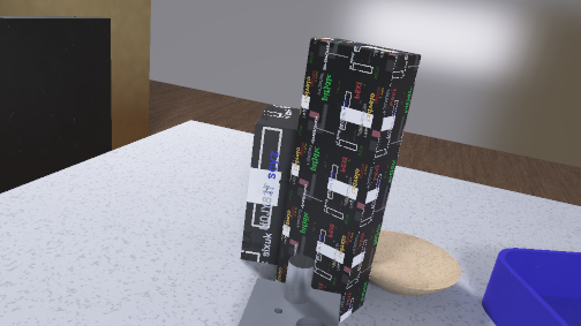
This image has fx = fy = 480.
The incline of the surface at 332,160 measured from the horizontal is 90 degrees.
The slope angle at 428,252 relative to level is 46 degrees.
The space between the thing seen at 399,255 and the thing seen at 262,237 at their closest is 4.8 cm.
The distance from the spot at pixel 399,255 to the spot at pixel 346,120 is 18.6 cm.
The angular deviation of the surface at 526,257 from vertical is 1 degree.
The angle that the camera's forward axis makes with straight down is 72 degrees.
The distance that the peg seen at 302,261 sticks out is 2.7 cm.
